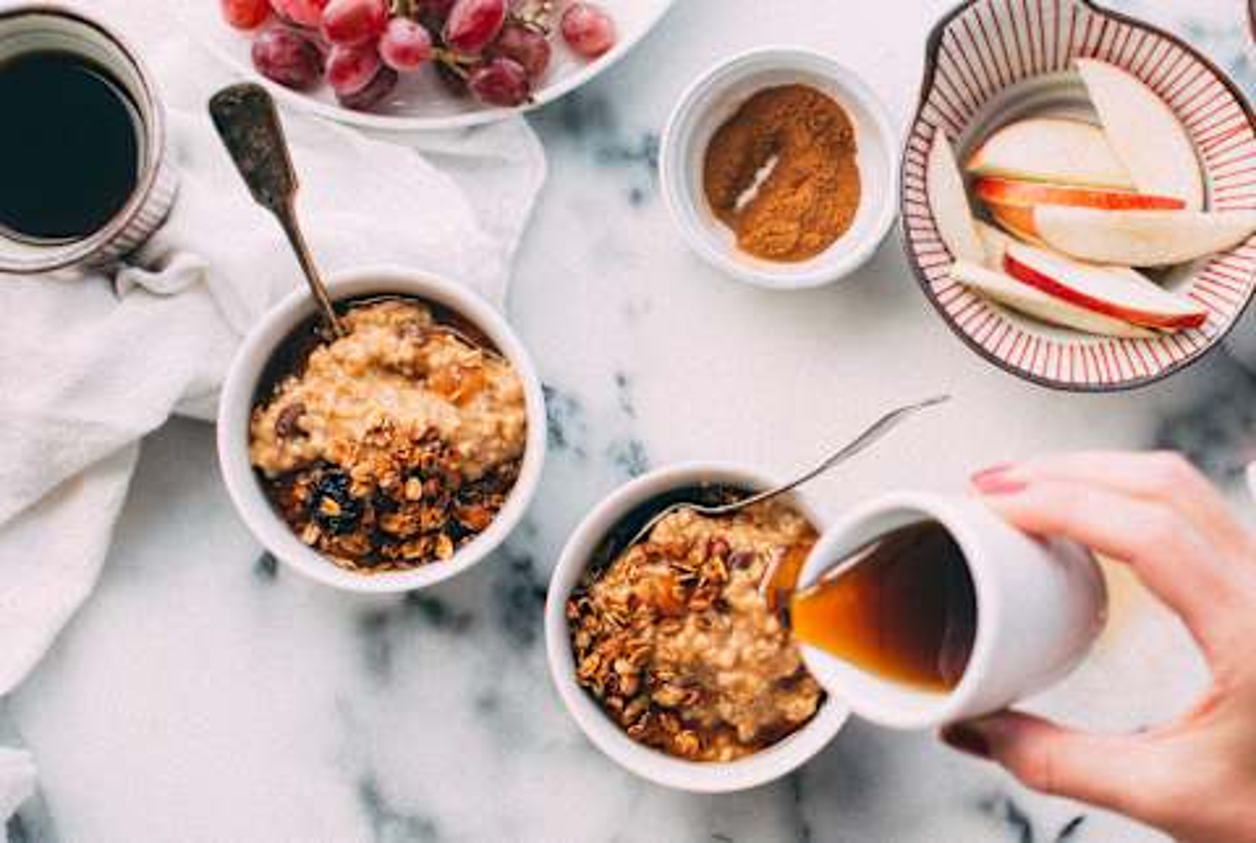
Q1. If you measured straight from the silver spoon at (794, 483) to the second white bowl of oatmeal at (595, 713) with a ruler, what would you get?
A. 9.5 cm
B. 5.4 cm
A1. A

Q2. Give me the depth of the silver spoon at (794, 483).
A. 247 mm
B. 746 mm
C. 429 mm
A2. B

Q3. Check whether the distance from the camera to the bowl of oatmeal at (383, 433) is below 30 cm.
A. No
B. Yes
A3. A

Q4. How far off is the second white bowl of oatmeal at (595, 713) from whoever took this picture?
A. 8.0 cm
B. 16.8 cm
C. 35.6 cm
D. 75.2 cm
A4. D

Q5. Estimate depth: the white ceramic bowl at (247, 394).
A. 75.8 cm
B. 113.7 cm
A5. A

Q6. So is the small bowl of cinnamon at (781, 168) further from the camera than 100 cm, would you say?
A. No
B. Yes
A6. A

